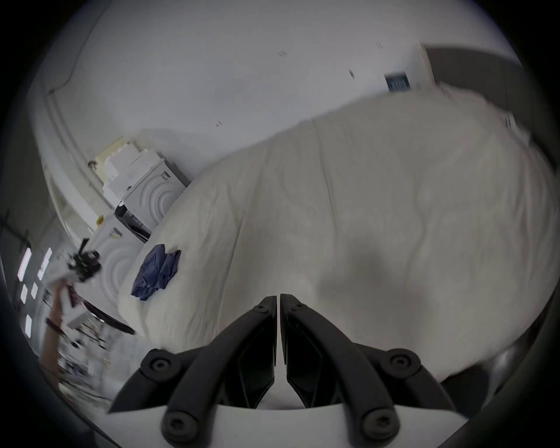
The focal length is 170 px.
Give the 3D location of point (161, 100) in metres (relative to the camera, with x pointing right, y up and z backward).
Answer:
(-0.958, 0.995, -0.855)

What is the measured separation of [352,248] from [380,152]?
0.279 meters

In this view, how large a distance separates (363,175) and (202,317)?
1.478ft

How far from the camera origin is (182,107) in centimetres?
92.4

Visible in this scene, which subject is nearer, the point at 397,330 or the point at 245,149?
the point at 397,330

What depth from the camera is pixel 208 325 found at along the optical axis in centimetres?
25.9

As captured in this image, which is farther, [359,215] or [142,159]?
[142,159]

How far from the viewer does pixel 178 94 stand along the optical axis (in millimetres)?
835

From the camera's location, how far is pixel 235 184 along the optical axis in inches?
24.80

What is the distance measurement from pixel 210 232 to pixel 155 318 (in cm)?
31.8

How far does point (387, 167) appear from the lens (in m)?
0.301

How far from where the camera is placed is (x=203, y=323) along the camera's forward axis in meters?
0.267

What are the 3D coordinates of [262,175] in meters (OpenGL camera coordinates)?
(-0.063, 0.169, -0.557)

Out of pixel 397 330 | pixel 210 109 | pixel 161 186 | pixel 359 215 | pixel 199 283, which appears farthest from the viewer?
pixel 161 186

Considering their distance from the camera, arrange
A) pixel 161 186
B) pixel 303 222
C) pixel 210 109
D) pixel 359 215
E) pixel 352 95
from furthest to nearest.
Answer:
1. pixel 161 186
2. pixel 210 109
3. pixel 352 95
4. pixel 303 222
5. pixel 359 215

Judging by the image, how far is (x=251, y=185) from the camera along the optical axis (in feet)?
1.785

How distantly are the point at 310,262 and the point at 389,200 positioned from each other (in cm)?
18.0

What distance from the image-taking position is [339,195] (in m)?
0.320

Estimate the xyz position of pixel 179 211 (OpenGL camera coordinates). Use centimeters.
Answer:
(-55.8, 7.1, -80.9)

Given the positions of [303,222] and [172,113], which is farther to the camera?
[172,113]

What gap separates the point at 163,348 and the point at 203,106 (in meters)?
1.371

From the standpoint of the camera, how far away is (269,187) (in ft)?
1.548

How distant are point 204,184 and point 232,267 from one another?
0.758m
